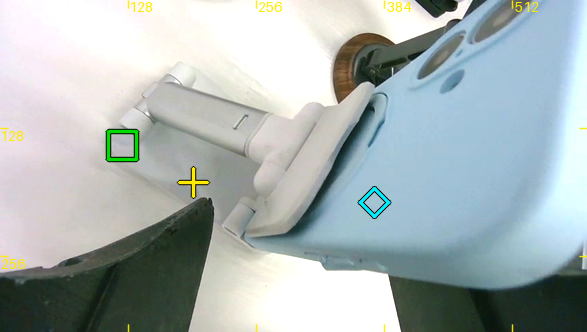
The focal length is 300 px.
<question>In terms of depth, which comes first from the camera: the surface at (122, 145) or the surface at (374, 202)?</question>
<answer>The surface at (374, 202).</answer>
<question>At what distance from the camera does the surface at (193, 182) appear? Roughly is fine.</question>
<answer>~170 millimeters.</answer>
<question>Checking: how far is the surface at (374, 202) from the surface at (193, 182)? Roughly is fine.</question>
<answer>~128 millimeters.</answer>
